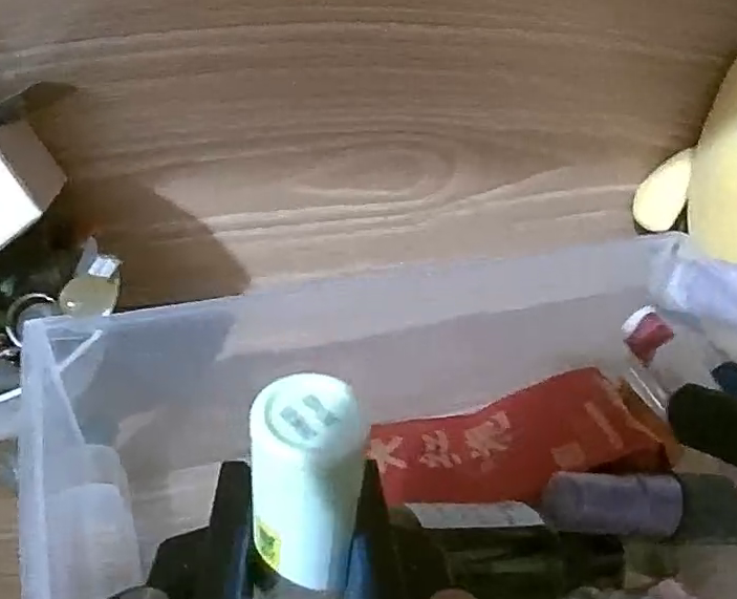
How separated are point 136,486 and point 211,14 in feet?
0.601

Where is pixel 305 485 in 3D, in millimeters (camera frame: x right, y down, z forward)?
(-9, 26, 87)

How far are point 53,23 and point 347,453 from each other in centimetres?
21.3

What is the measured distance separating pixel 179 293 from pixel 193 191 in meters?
0.053

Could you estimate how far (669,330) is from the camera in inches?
7.66

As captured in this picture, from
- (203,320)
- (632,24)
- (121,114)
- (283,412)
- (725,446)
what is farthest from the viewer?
(632,24)

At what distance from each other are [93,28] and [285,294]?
0.133 metres

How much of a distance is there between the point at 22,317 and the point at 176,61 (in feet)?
0.383

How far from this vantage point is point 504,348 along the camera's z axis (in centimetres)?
25.4

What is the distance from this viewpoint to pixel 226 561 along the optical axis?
8.8cm

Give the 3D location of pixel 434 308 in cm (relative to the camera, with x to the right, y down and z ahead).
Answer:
(2.3, 0.3, 22.3)

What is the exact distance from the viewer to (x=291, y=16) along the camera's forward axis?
0.792 ft

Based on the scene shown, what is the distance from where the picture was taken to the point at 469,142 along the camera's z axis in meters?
0.302

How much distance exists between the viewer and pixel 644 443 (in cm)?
20.8

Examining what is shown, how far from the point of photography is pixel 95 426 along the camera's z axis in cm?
20.2

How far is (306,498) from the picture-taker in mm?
89

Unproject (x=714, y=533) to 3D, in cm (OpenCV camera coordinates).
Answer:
(12.2, 7.9, 19.1)

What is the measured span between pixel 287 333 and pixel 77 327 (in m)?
0.066

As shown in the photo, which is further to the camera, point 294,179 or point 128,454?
point 294,179

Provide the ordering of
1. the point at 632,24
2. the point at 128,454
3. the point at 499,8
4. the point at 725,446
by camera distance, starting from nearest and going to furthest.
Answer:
1. the point at 725,446
2. the point at 128,454
3. the point at 499,8
4. the point at 632,24

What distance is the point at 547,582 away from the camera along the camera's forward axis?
0.559 feet

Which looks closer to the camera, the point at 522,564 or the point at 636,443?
the point at 522,564

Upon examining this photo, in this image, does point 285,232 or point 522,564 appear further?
point 285,232
